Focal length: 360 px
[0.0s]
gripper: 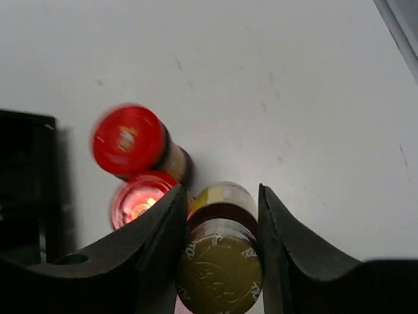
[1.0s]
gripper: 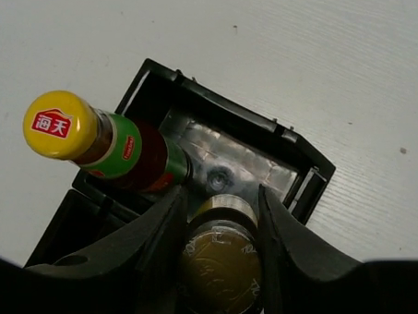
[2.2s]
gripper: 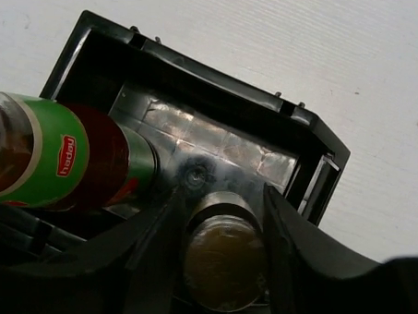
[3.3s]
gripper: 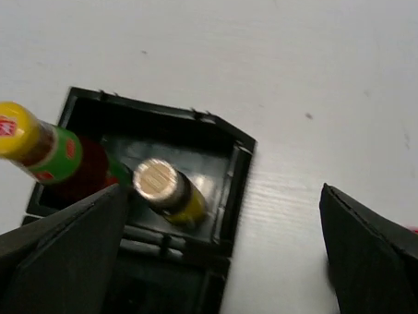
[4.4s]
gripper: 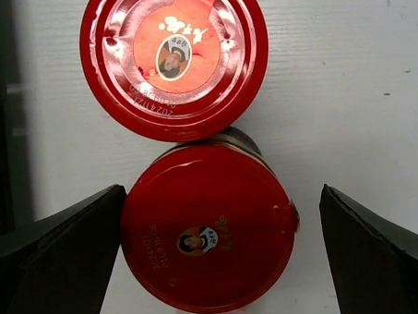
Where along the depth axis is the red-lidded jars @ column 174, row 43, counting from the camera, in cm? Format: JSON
{"estimate_cm": 12.4}
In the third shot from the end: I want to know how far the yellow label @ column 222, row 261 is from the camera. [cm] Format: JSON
{"estimate_cm": 11.3}
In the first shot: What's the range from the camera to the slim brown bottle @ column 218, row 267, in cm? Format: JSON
{"estimate_cm": 11.2}
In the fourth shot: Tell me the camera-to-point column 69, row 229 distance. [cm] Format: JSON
{"estimate_cm": 10.3}
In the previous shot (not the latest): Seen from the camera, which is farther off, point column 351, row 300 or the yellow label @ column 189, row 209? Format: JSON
{"estimate": "yellow label @ column 189, row 209"}
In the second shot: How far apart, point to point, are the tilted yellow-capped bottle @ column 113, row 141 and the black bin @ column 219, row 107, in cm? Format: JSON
{"estimate_cm": 10.3}
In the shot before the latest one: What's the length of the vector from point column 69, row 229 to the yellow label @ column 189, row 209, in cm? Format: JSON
{"estimate_cm": 19.1}
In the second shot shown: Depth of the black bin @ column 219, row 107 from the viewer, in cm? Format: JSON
{"estimate_cm": 28.1}
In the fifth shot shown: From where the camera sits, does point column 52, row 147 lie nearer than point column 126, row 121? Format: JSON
{"estimate": false}
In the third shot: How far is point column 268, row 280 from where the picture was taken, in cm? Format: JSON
{"estimate_cm": 11.3}
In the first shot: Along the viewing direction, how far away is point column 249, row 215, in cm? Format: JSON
{"estimate_cm": 14.0}
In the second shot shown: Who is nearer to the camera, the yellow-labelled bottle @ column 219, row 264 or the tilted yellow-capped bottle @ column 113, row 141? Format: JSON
{"estimate": "yellow-labelled bottle"}
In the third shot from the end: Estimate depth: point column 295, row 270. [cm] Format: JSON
{"estimate_cm": 6.8}
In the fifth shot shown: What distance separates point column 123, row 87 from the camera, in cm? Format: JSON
{"estimate_cm": 12.7}
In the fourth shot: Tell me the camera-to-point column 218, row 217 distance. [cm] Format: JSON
{"estimate_cm": 33.6}
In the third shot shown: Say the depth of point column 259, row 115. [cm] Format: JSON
{"estimate_cm": 21.2}
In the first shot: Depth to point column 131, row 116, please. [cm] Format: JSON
{"estimate_cm": 32.4}
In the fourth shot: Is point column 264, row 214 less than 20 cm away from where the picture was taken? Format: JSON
{"estimate": false}
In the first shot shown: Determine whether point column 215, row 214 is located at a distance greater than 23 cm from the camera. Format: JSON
{"estimate": false}
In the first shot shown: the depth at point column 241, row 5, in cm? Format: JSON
{"estimate_cm": 49.5}
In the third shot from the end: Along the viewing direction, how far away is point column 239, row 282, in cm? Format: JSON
{"estimate_cm": 11.3}
